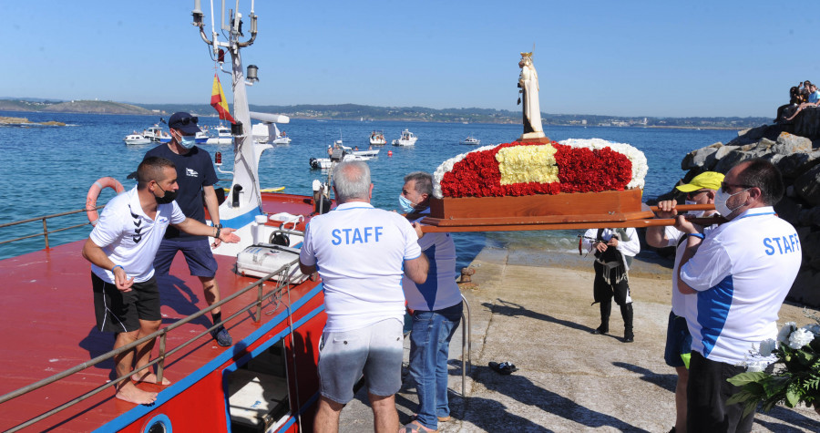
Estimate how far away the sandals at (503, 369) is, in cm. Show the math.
Edge pixels: (489, 368), (517, 368)
True size ≈ 30.7 cm
Size in pixels = 517 − 489 = 28 px
Focal length ≈ 530 px
Depth = focal length × true size ÷ size in pixels = 530 × 30.7 ÷ 28 = 581.1 cm
